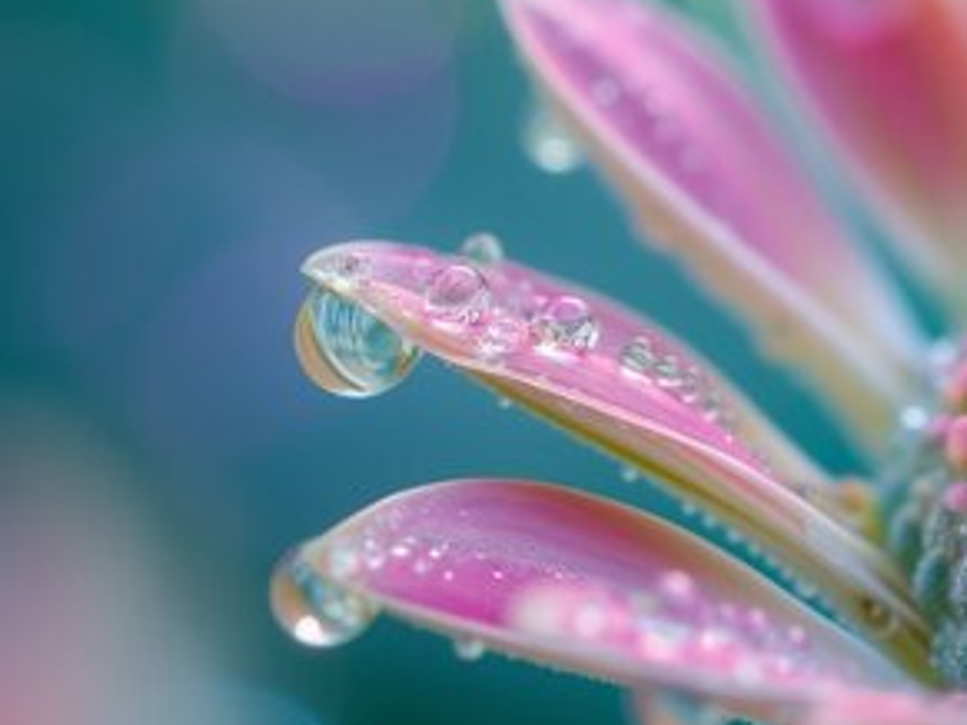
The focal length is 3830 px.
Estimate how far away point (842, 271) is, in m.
0.142
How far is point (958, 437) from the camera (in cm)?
12.4
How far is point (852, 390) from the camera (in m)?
0.138
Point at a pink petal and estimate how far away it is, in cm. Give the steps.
Position in the image: (623, 404)
Edges: (350, 244), (922, 623)
Span in the image = √((922 - 350)² + (623 - 244)²) = 686 px
True span ≈ 2.1 cm
Depth = focal length × true span / span in the image = 3830 × 2.1 / 686 = 11.7 cm
